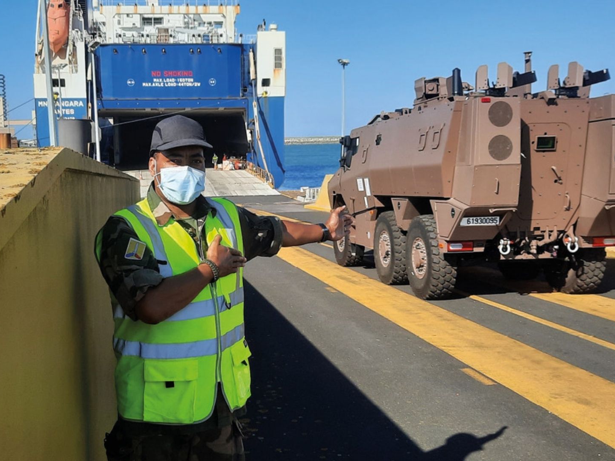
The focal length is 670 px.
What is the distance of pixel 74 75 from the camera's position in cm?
4045

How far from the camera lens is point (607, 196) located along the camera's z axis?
8232 mm

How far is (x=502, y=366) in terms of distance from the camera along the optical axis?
584 centimetres

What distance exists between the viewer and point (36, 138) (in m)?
31.9

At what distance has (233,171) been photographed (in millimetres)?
47285

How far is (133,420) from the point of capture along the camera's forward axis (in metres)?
2.42

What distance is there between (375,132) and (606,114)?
3607 mm

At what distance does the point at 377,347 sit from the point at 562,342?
177cm

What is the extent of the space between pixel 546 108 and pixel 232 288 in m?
6.99

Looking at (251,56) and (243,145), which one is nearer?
(251,56)

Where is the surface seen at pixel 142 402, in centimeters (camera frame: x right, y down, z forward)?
(-59, 62, 240)

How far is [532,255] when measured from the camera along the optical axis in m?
8.84

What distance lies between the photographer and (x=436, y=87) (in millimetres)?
9544

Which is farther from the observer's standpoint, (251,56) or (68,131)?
(251,56)

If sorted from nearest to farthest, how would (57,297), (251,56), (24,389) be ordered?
(24,389) → (57,297) → (251,56)

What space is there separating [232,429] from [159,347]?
0.46 metres

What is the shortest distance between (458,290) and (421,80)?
304 centimetres

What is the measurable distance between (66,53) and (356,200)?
35.5 metres

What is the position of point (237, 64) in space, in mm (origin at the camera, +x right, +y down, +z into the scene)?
(-4434, -10491, 42459)

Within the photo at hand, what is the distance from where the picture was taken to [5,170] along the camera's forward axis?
239cm

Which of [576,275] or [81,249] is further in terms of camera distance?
[576,275]

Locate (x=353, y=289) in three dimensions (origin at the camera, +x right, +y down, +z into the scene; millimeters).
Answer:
(666, 859, 9826)

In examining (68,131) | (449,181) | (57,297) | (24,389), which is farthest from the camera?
(449,181)
